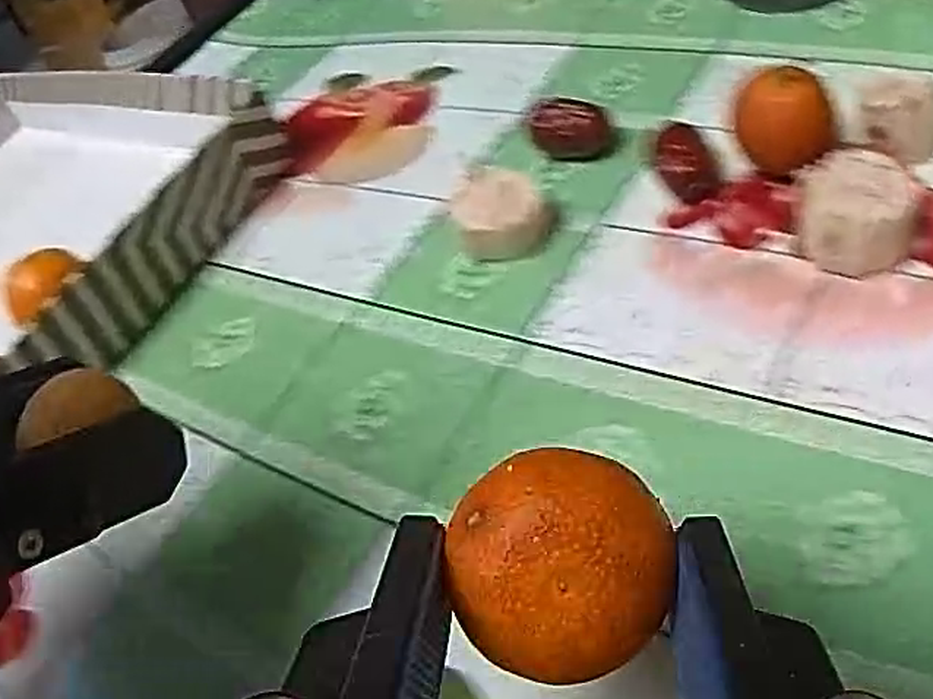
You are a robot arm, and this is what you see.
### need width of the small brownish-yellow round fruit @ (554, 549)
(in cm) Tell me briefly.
roughly 2.9 cm

